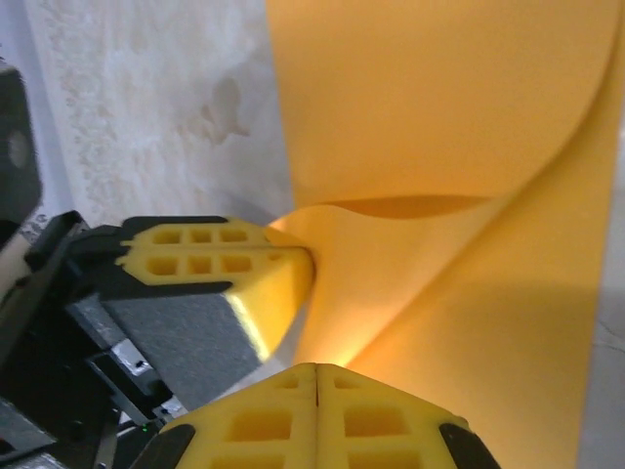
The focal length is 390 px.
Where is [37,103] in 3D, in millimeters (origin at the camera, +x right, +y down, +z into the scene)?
(-425, -209, 587)

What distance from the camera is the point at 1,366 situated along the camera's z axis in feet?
0.294

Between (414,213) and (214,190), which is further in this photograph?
(214,190)

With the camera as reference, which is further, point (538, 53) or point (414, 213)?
point (414, 213)

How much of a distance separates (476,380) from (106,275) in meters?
0.114

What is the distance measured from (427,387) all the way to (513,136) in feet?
0.257

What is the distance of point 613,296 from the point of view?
0.076 metres

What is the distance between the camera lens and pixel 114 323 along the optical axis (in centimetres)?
11.7

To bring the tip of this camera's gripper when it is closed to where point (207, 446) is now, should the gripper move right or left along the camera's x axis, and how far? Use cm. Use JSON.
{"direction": "left", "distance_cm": 1.7}

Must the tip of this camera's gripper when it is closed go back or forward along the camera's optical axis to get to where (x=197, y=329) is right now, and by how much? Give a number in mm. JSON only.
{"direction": "forward", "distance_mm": 26}

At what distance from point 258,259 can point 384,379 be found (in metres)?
0.061

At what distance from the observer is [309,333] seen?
5.92 inches

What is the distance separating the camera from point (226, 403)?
71mm

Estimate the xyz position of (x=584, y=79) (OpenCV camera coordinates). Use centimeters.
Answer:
(5.2, -3.0, 7.2)

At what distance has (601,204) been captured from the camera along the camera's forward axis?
2.93 inches

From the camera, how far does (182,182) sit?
23.3 cm

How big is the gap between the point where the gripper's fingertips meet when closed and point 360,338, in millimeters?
40

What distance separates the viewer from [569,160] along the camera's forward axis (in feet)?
0.252

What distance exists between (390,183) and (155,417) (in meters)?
0.119

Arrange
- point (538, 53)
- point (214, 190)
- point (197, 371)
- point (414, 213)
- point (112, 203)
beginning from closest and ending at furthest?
1. point (538, 53)
2. point (414, 213)
3. point (197, 371)
4. point (214, 190)
5. point (112, 203)

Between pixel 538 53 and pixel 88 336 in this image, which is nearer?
pixel 538 53

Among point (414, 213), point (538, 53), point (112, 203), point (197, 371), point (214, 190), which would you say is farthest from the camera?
point (112, 203)

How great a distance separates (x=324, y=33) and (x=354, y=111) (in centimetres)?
2.7

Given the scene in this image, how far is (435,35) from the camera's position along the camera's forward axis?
0.092 m

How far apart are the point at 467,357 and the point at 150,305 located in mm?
91

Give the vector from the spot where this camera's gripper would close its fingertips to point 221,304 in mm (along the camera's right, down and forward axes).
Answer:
(-28, -15, 23)

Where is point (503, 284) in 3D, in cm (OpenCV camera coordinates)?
(4.7, 1.1, 9.3)
